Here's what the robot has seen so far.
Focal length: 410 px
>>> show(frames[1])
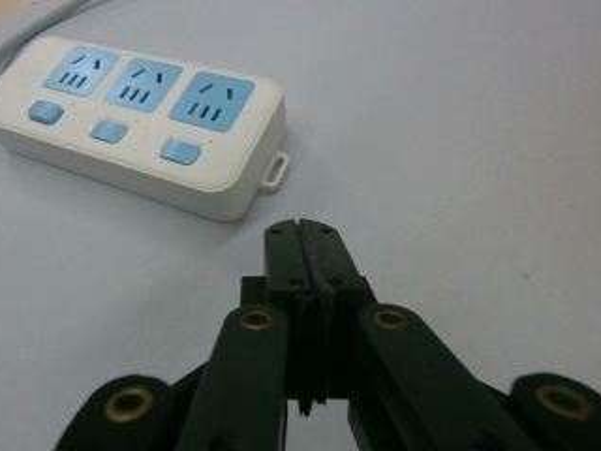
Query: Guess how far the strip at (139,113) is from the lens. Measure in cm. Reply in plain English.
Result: The distance from the camera to the strip at (139,113) comes out to 20 cm.
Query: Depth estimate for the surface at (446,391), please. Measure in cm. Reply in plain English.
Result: Measured from the camera, the surface at (446,391) is 6 cm away.
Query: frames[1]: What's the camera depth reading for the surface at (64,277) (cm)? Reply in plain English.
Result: Seen from the camera, the surface at (64,277) lies at a depth of 19 cm.
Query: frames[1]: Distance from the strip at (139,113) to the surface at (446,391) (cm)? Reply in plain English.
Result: Measured point to point, the surface at (446,391) and the strip at (139,113) are 19 cm apart.
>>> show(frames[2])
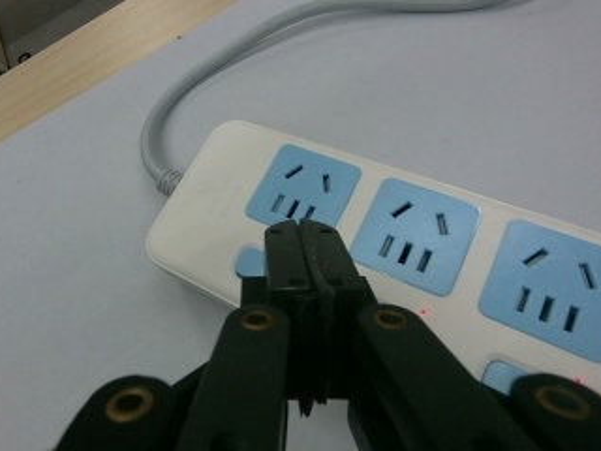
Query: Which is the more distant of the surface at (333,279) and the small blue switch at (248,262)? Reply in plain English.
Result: Between the surface at (333,279) and the small blue switch at (248,262), the one lying at greater depth is the small blue switch at (248,262).
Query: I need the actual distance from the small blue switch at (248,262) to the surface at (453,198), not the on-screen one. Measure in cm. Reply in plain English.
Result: The surface at (453,198) lies at a distance from the small blue switch at (248,262) of about 7 cm.
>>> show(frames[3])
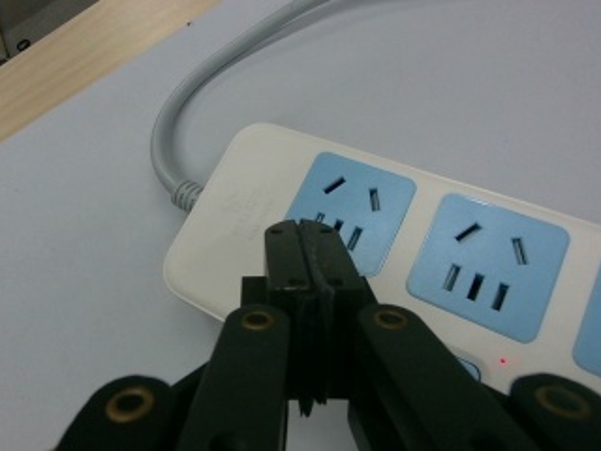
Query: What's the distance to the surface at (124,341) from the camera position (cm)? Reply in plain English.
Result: Measured from the camera, the surface at (124,341) is 16 cm away.
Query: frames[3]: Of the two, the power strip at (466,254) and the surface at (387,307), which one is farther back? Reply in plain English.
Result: Given the power strip at (466,254) and the surface at (387,307), the farther one from the lens is the power strip at (466,254).
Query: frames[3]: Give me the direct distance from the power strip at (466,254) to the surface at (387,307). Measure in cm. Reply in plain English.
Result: Measured point to point, the power strip at (466,254) and the surface at (387,307) are 5 cm apart.
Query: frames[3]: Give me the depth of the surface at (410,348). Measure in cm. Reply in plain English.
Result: Along the camera's viewing axis, the surface at (410,348) is 7 cm out.
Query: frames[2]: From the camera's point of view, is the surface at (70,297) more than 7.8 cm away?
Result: Yes
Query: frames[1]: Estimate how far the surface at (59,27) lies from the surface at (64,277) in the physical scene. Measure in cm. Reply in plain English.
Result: Between the surface at (64,277) and the surface at (59,27), the distance is 21 cm.
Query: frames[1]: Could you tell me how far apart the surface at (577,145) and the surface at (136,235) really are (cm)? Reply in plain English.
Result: As the crow flies, the surface at (577,145) to the surface at (136,235) is 22 cm.
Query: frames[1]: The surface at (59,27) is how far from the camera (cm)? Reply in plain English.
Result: Looking through the camera, the surface at (59,27) is about 28 cm away.
